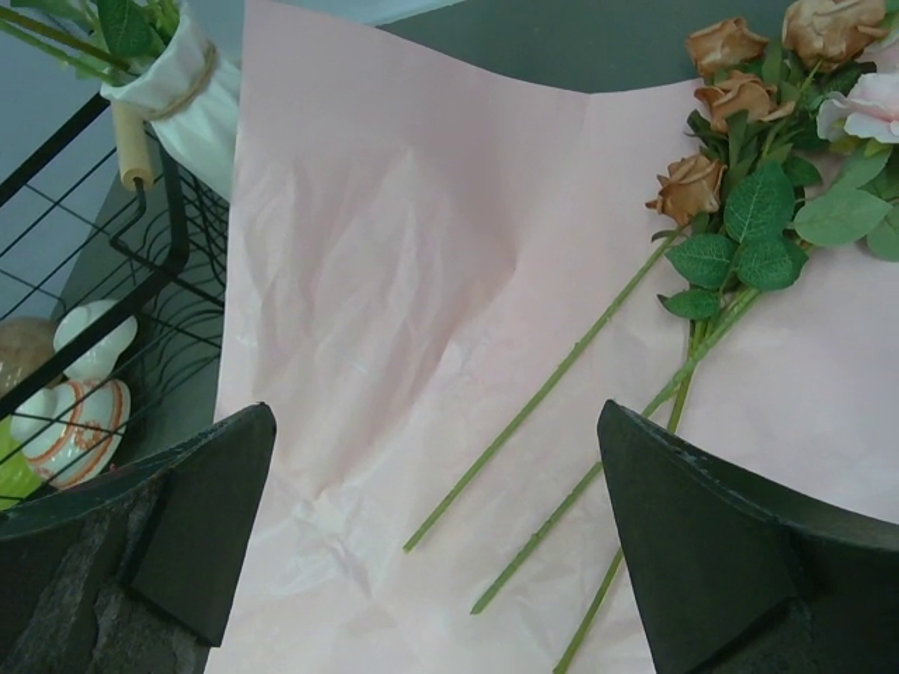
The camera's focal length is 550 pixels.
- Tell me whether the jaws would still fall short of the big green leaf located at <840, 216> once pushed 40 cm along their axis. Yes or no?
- no
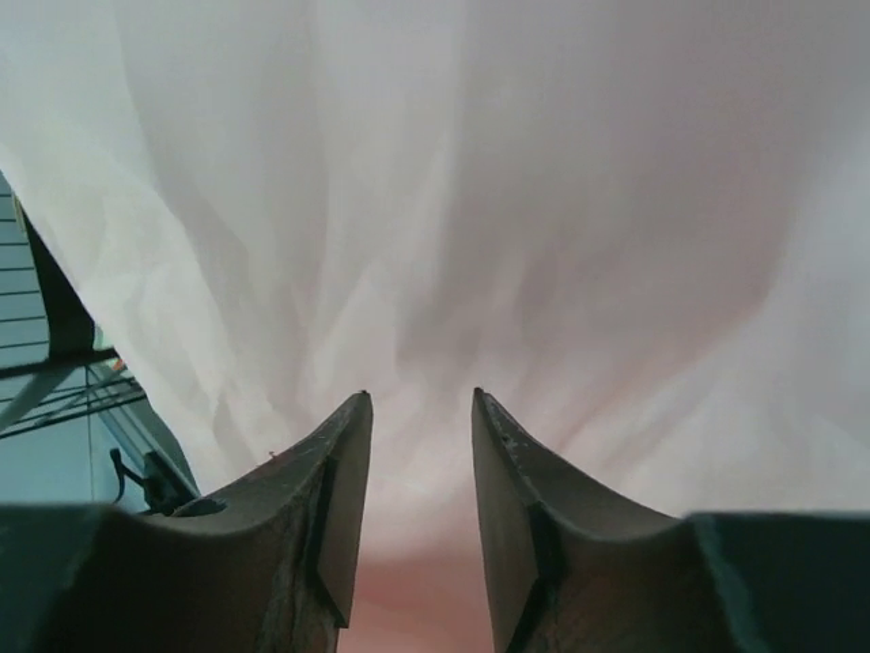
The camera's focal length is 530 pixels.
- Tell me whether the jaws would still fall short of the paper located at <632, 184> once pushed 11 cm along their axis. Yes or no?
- no
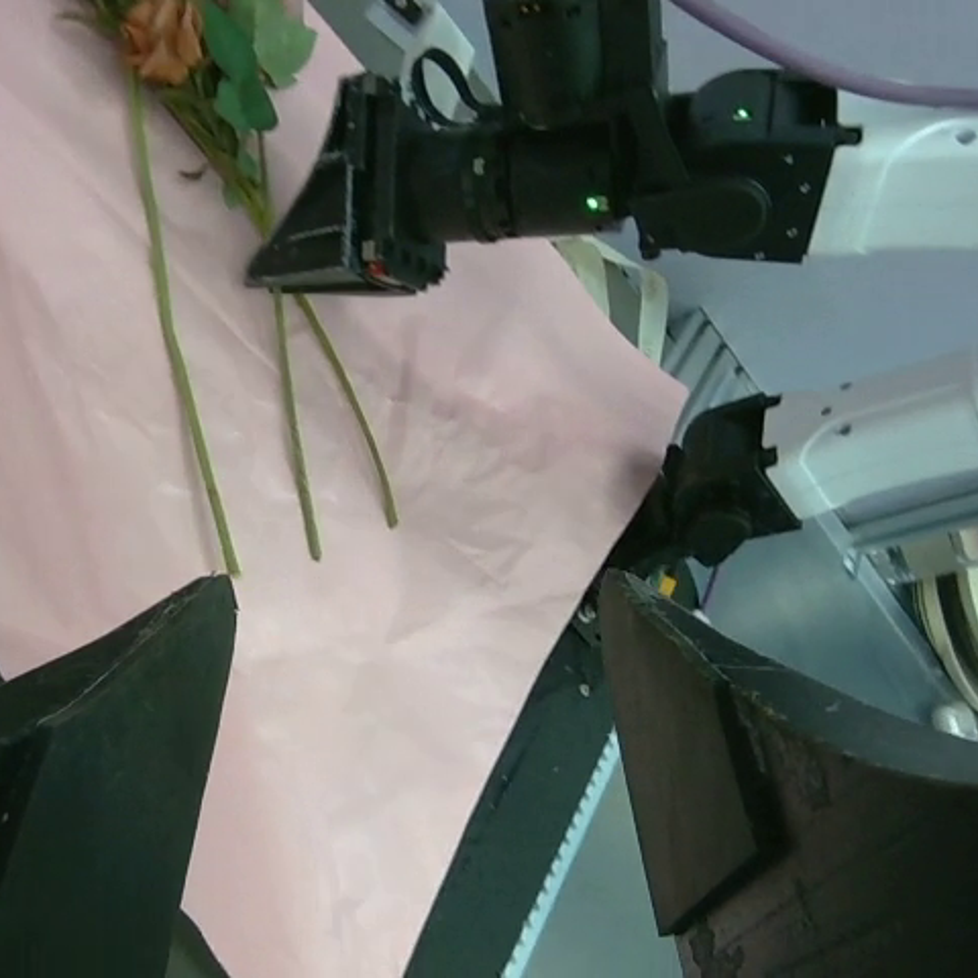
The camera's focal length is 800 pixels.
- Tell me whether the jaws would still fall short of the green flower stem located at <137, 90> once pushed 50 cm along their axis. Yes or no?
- no
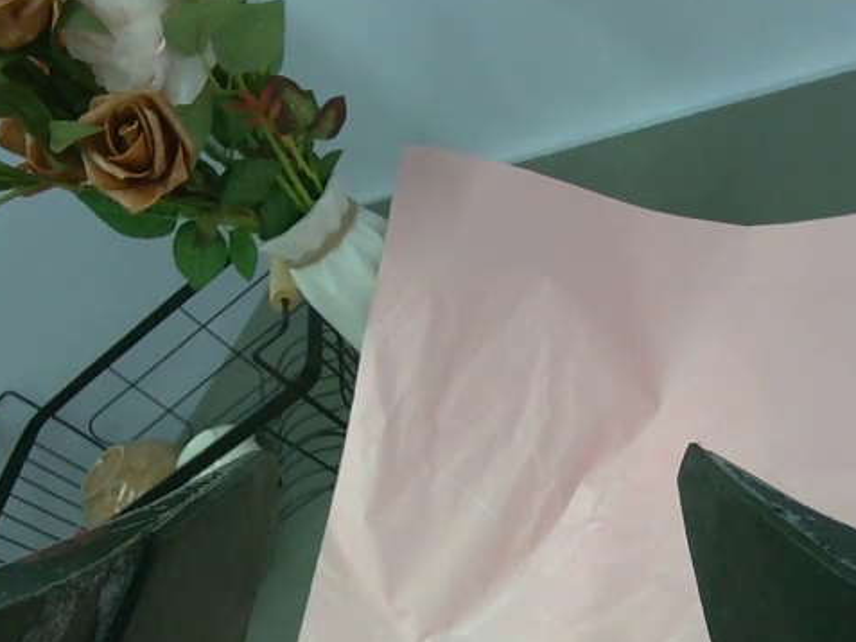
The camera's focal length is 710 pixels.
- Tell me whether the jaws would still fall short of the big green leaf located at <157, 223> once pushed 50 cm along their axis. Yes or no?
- no
